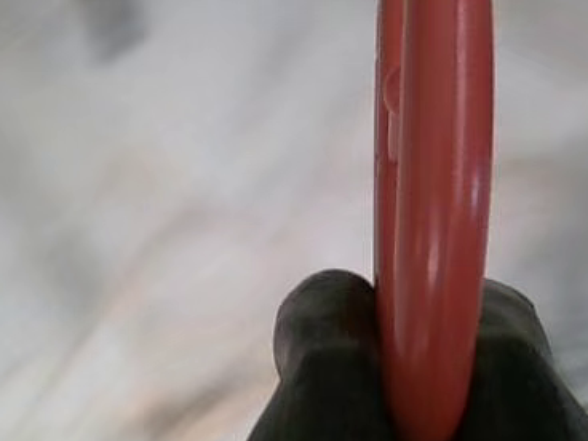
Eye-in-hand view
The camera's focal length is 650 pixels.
Seen from the camera, the spot at <497, 424> lies at a depth of 5.8 cm.
The z-distance from the camera to the spot at <444, 170> is 6.1 cm.
Measured from the camera, the farther of the spot at <51, 19> and the spot at <435, 200> is the spot at <51, 19>.
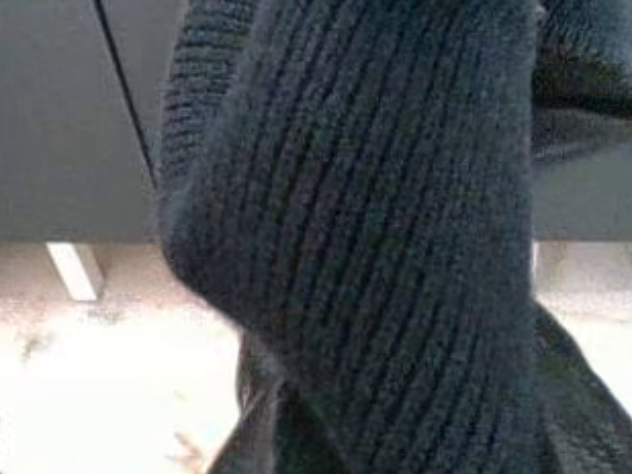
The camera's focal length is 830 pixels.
Seen from the camera, the dark knit garment seen at <395, 213> lies at a depth of 5.7 cm.
The z-distance from the camera to the spot at <103, 446> is 105.2 cm.
Measured from the camera, the farther of the spot at <211, 215> and the spot at <78, 278> is the spot at <78, 278>.
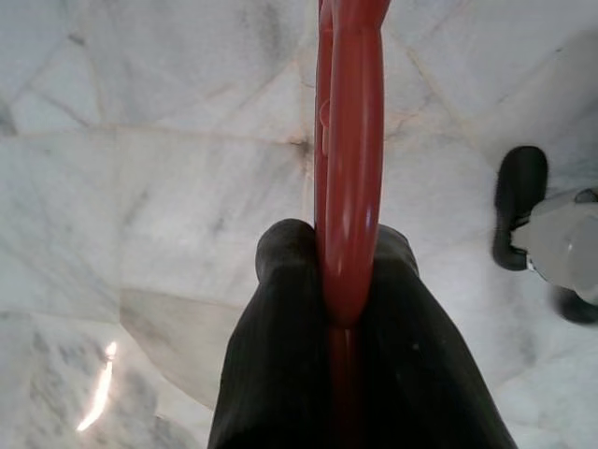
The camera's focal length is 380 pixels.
Seen from the camera, the spot at <73, 434> lies at a depth of 90.6 cm.
The z-distance from the camera to the spot at <483, 122> is 58.2 cm.
Measured from the camera, the farther of the spot at <121, 195> and the spot at <275, 114> is the spot at <121, 195>.
